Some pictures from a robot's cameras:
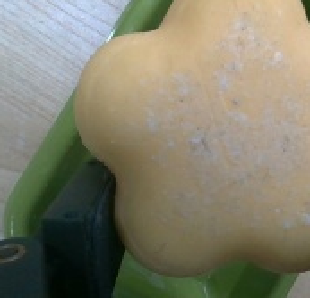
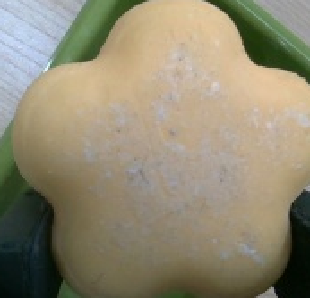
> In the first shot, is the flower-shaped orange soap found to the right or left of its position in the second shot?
right
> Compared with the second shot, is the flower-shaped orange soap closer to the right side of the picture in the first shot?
yes
